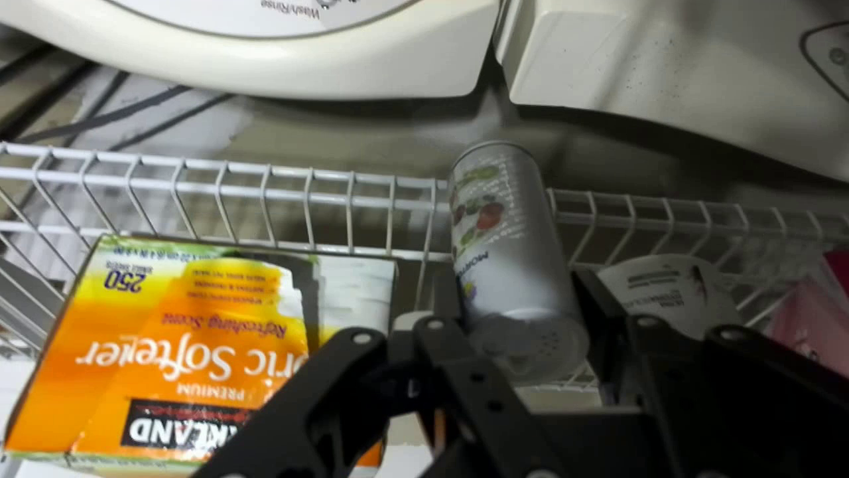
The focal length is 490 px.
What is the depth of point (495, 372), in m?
0.099
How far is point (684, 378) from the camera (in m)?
0.096
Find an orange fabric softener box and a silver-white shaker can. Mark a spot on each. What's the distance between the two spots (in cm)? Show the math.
Orange fabric softener box: pixel (186, 345), depth ≈ 24.8 cm
Silver-white shaker can: pixel (504, 226), depth ≈ 16.6 cm
Offset in the image plane ≈ 16.0 cm
Depth offset = 24.8 - 16.6 = 8.2 cm
Total distance = √(offset in the image plane² + depth offset²) = √(16.0² + 8.2²) = 18.0 cm
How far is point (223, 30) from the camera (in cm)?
37.7
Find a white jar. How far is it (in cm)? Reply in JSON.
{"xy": [670, 292], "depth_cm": 29.6}
